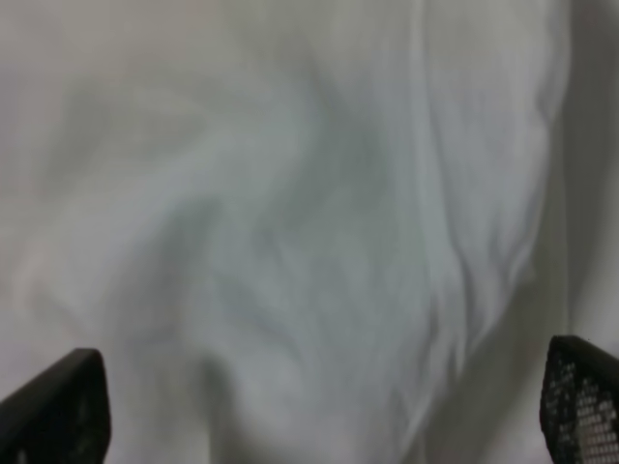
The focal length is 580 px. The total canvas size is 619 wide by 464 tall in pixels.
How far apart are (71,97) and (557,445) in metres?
0.154

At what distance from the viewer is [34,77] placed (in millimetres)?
172

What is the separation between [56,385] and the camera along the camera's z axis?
97mm

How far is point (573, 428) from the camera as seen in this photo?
11.3cm

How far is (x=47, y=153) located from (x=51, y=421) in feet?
0.339

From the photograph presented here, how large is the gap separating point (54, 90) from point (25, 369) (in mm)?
82

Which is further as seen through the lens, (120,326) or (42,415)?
(120,326)

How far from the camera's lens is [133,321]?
0.166m

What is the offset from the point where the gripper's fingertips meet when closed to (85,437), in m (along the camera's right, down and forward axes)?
(-0.044, 0.006, -0.014)

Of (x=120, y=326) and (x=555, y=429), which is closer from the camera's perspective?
(x=555, y=429)

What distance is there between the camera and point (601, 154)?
15.1 centimetres

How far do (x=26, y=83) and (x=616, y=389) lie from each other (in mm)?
168

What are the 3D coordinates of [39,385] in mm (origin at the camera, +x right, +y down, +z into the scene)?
(-44, 25, 98)

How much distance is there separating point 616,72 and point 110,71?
0.136 metres

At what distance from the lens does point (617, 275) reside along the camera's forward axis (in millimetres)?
153

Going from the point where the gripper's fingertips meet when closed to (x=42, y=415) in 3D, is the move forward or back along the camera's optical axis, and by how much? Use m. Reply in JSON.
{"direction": "back", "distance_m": 0.030}

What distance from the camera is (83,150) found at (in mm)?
172

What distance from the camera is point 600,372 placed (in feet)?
0.338

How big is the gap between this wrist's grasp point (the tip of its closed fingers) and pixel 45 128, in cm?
11.5

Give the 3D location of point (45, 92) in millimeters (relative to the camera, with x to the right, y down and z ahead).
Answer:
(-76, -42, 172)

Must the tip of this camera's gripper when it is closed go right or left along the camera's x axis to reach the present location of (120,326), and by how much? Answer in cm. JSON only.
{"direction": "left", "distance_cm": 5.8}

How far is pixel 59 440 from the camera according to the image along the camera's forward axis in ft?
0.313

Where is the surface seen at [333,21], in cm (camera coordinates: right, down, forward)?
(0.7, -5.8, 16.0)
